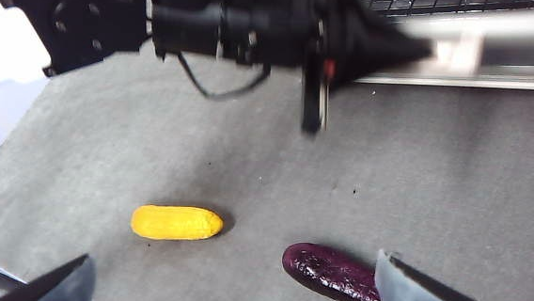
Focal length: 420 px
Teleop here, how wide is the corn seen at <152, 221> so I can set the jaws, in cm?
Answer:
My estimate is 4.1 cm.
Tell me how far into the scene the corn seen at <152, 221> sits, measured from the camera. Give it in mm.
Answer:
The depth is 530 mm.
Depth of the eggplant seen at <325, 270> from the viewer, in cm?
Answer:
40.3 cm, roughly.
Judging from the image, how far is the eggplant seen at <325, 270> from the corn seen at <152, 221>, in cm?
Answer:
Roughly 23.2 cm in a straight line.
